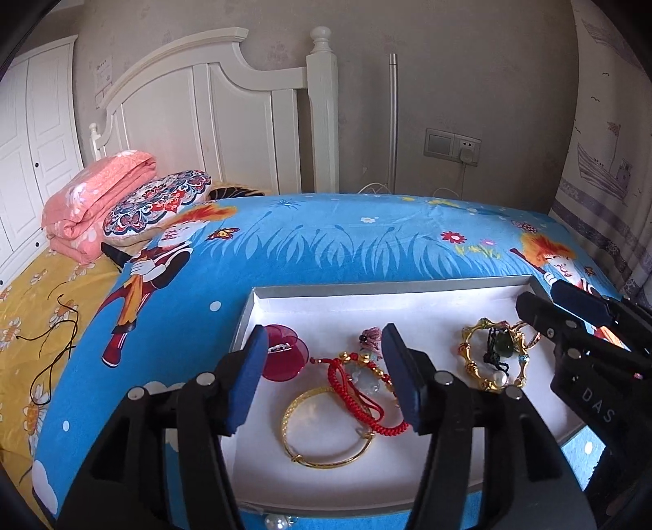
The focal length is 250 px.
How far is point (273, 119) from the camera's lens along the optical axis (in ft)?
2.205

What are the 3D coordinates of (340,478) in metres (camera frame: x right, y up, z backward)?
(0.009, -0.129, -0.114)

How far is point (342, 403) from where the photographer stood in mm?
156

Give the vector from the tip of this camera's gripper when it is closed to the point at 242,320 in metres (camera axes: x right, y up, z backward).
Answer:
(-0.063, -0.005, -0.052)

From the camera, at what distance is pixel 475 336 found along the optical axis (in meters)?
0.188

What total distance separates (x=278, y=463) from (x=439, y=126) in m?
0.798

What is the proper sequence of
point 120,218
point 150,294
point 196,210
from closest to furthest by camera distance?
point 150,294 → point 196,210 → point 120,218

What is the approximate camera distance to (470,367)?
160mm

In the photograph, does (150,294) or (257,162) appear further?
(257,162)

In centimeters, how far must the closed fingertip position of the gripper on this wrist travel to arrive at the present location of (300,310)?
8.5

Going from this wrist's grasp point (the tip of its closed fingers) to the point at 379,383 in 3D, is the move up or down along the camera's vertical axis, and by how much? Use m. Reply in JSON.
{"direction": "down", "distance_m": 0.045}

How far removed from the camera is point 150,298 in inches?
9.65

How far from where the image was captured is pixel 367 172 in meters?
0.746

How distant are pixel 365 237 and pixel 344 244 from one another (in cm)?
3.2

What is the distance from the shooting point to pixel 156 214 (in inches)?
19.82

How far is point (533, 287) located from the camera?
20.1 centimetres

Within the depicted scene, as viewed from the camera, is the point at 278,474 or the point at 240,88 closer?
the point at 278,474

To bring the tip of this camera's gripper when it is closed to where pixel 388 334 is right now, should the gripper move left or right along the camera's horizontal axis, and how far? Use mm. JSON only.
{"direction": "right", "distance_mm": 26}

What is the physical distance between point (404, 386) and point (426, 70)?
776mm

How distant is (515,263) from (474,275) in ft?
0.292

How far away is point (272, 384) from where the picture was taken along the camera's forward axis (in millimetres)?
168

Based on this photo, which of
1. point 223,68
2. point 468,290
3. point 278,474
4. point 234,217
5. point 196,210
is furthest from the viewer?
point 223,68

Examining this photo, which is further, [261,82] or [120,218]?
[261,82]

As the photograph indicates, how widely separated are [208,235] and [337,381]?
0.284 m

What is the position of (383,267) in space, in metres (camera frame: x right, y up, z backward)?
(0.066, 0.001, -0.278)

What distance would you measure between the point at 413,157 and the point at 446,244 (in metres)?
0.485

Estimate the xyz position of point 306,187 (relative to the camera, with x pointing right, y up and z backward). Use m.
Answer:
(-0.061, 0.267, -0.798)
